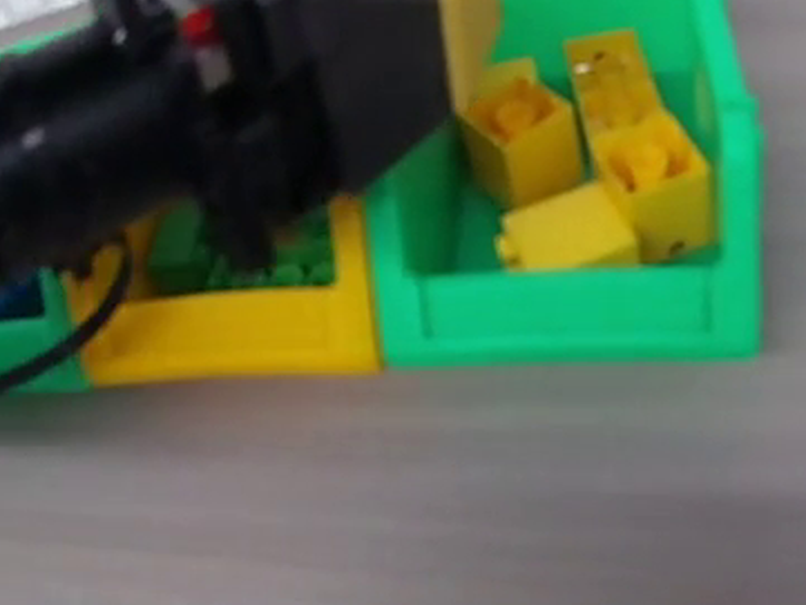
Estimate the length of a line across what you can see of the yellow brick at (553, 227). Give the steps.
Real size ~ 4.2 cm
Opposite edges: (502, 231), (626, 223)
Size in pixels = sqrt((626 - 502)**2 + (231 - 223)**2) = 124 px
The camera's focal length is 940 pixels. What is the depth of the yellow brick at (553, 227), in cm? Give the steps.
Depth = focal length * real size / size in pixels = 940 * 4.2 / 124 = 31.8 cm
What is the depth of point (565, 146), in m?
0.339
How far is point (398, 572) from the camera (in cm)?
29.8
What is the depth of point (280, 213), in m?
0.223
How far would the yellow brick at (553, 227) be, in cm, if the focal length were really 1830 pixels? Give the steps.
Depth = focal length * real size / size in pixels = 1830 * 4.2 / 124 = 62.0 cm
